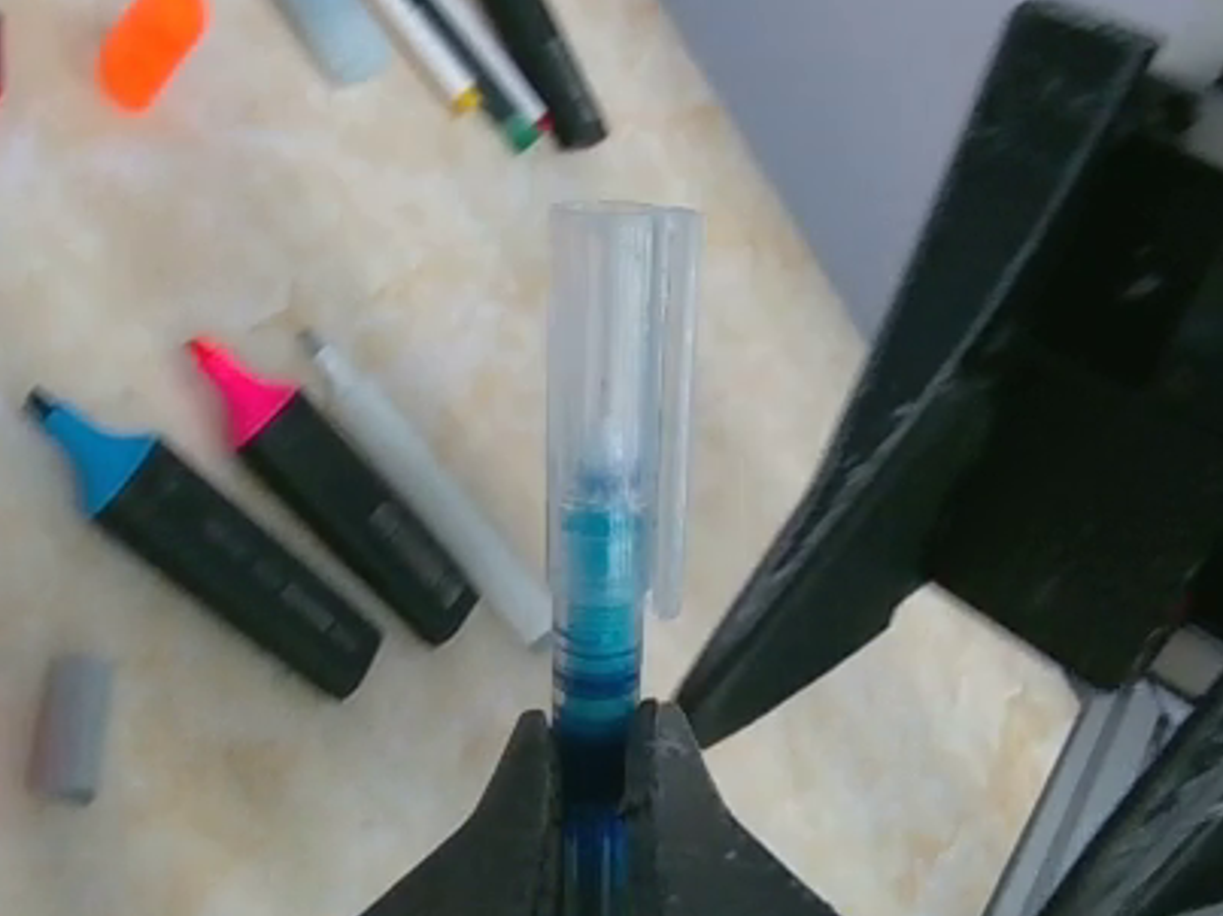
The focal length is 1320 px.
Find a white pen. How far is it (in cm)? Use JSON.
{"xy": [374, 429], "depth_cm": 35.9}
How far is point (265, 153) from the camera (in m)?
0.377
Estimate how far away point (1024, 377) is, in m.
0.213
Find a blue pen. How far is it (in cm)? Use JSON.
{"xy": [626, 247], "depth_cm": 12.4}
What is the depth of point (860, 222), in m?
0.633
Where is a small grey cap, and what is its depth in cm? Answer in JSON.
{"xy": [71, 720], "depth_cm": 27.0}
